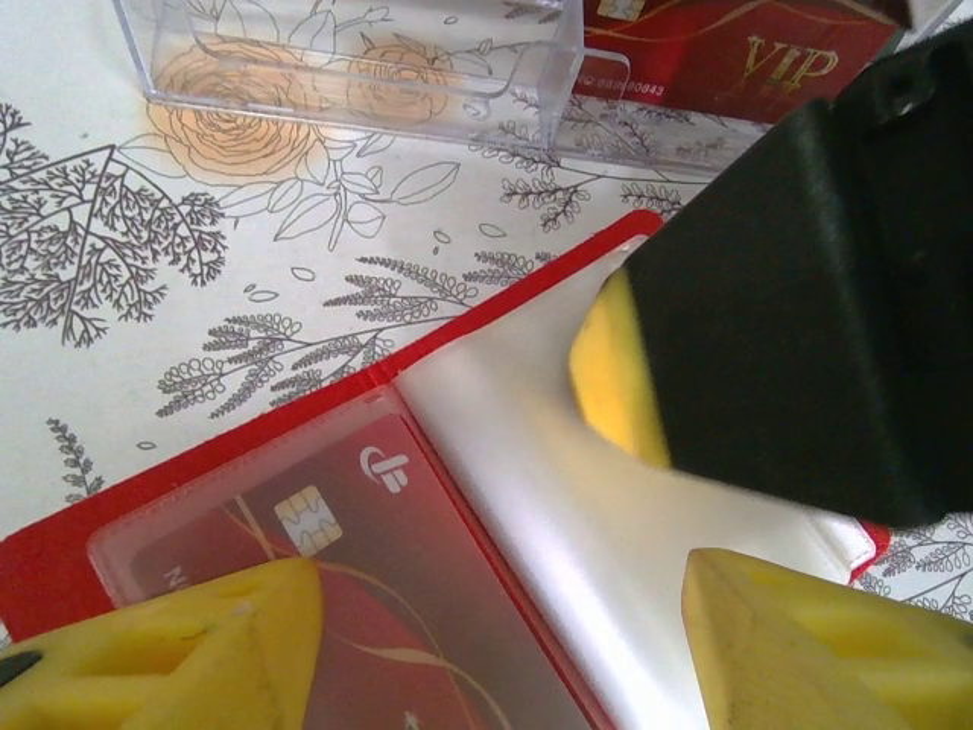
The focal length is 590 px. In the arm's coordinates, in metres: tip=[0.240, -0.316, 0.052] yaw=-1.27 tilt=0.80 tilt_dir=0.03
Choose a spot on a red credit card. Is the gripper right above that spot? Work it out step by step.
Red credit card: at (427, 647)
Going straight down, the gripper lands at: (466, 578)
Gap right in the image ~ -0.008 m
Gap up in the image ~ -0.012 m
Image right, in the arm's axes = (cos(yaw), sin(yaw)) = (cos(-1.27), sin(-1.27)) = (0.296, -0.955)
Image up, in the arm's axes = (-sin(yaw), cos(yaw)) = (0.955, 0.296)
Move = gap right * image right + gap up * image up = -0.008 * (0.296, -0.955) + (-0.012) * (0.955, 0.296) = (-0.014, 0.004) m
Goal = tip + move = (0.240, -0.316) + (-0.014, 0.004) = (0.226, -0.312) m
Length of the move = sqrt((-0.014)**2 + 0.004**2) = 0.015 m
Lined up (within 0.02 m)? 0.015 < 0.02, so yes
